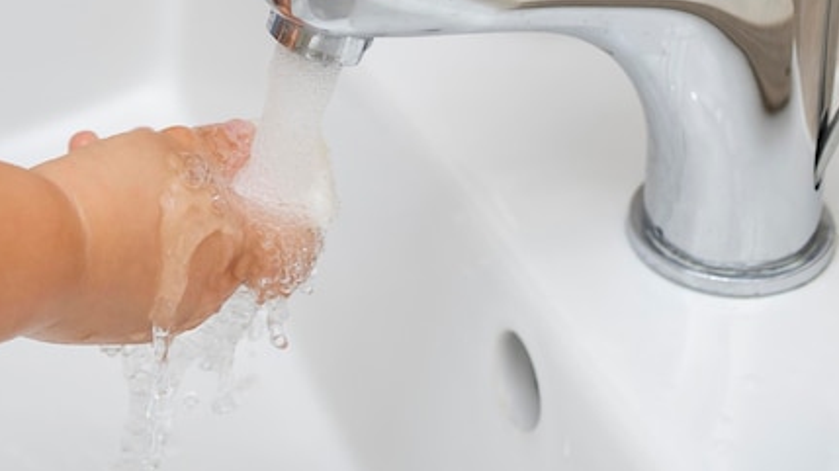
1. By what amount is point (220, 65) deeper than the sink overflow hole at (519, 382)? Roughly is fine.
16 cm.
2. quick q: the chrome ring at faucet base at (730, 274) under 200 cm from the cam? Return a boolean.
True
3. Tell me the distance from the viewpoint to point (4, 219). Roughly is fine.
56 cm.
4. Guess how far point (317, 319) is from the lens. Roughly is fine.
75 cm.
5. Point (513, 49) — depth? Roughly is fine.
73 cm.
